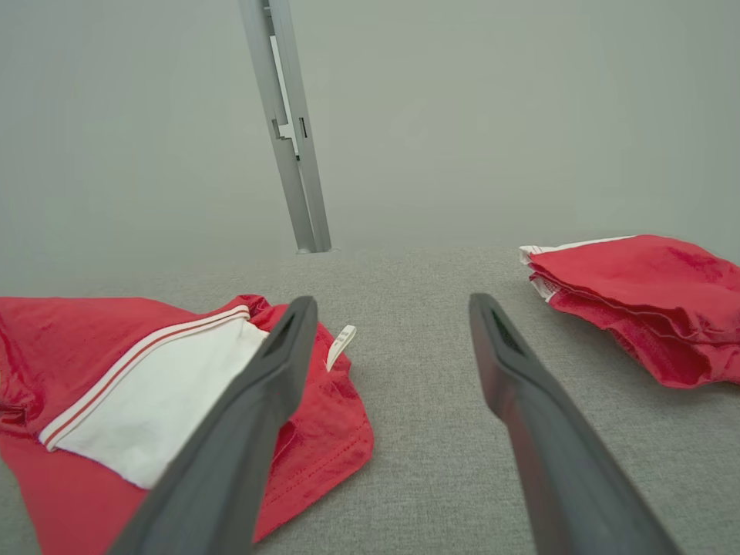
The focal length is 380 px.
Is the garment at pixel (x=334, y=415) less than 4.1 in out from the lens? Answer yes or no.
No.
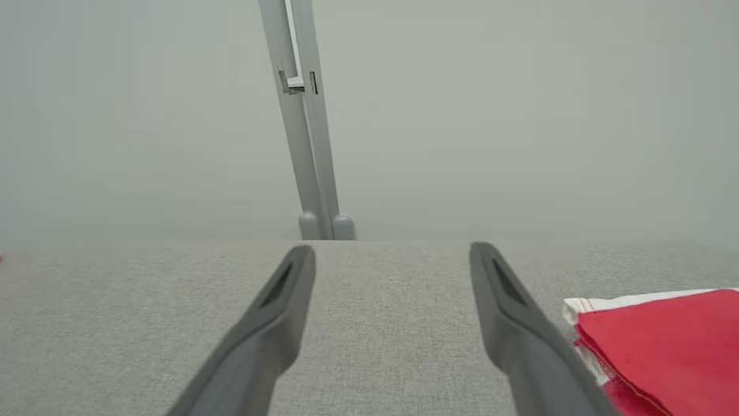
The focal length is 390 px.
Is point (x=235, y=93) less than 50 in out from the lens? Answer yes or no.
Yes.
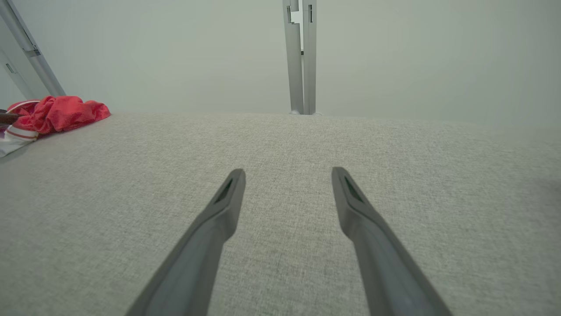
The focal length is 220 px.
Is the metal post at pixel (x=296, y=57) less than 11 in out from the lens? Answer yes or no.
No.
